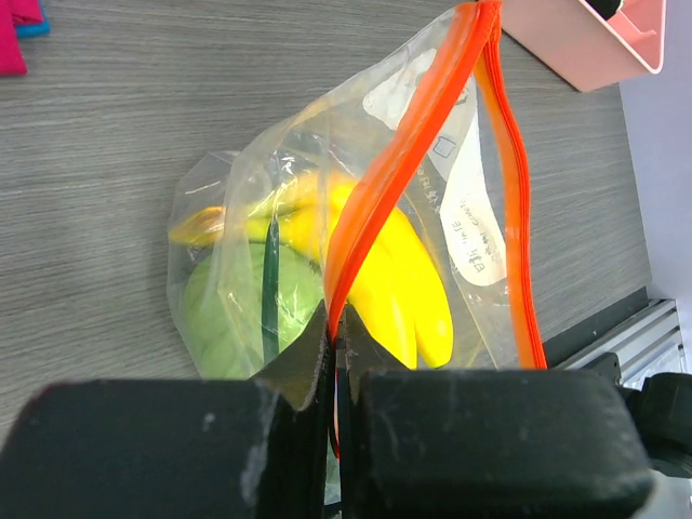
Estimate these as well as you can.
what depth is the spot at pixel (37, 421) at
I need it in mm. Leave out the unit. 32
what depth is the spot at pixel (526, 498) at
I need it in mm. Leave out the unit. 28
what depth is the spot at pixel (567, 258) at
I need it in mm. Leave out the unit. 502
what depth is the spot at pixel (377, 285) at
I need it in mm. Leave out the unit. 241
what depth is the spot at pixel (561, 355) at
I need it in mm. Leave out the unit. 491
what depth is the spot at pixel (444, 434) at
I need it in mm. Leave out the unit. 31
